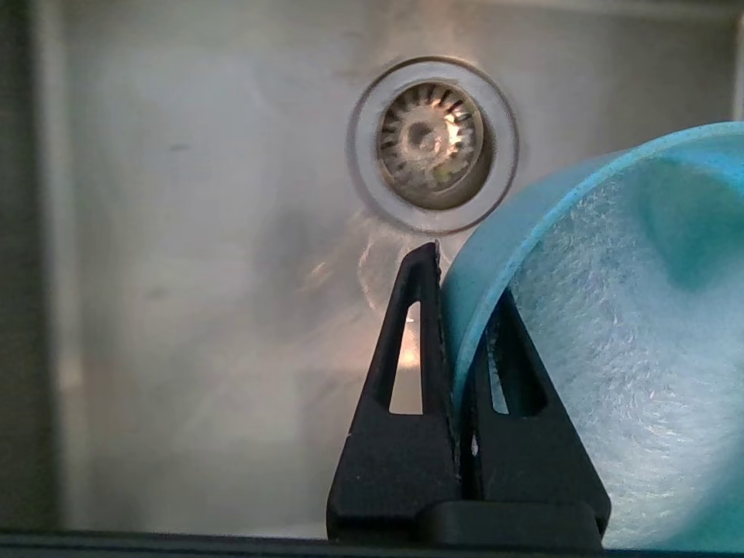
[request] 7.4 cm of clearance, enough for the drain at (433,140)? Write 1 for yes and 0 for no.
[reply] 0
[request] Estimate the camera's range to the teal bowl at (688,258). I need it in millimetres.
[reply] ~144 mm
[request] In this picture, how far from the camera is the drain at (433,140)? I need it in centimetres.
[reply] ~33.7 cm
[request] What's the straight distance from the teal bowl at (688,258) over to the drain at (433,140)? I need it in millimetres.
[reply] ~222 mm
